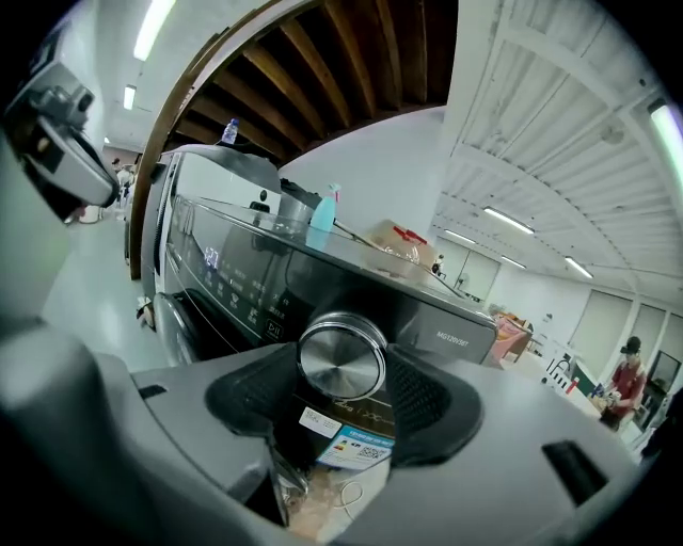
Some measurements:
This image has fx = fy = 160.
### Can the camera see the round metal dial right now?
yes

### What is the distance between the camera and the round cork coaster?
I can't see the round cork coaster here.

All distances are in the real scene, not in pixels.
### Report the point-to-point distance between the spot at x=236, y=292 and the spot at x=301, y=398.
About 12.0 cm.

